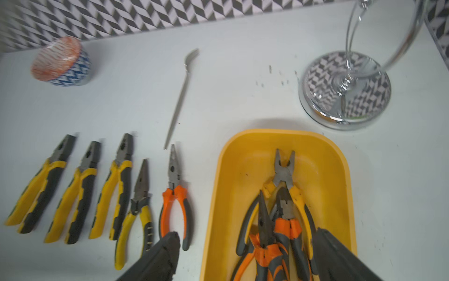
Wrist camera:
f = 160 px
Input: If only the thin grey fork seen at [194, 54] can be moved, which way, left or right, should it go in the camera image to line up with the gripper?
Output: Right.
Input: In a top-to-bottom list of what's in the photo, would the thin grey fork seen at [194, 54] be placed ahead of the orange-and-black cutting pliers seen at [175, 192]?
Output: Yes.
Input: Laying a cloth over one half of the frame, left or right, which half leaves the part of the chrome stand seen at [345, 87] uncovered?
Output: Left.
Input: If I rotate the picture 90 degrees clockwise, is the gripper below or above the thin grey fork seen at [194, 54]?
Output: Below.
